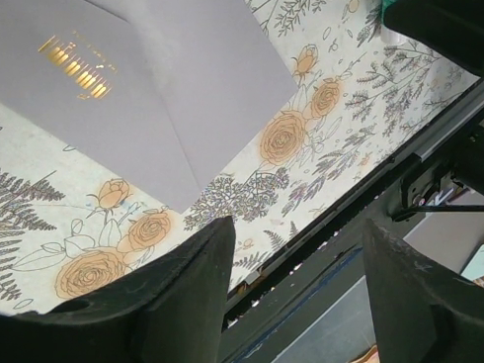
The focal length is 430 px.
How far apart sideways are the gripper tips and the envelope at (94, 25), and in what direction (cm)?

left 8.6 centimetres

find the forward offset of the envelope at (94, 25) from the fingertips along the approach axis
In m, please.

0.082 metres

